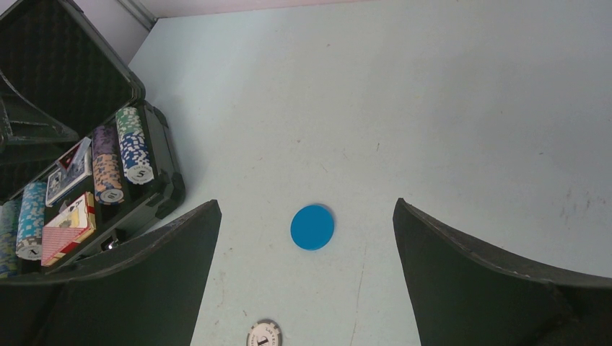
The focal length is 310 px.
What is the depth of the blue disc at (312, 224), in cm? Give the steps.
Actual size ≈ 5.0 cm
Edges: (312, 205), (312, 250)
Size in the image = 250 - 205 = 45 px
Distance = focal length × actual size / size in the image = 310 × 5.0 / 45 = 34.4 cm
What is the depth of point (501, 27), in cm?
35.4
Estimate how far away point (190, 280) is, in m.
0.110
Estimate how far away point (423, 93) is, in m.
0.360
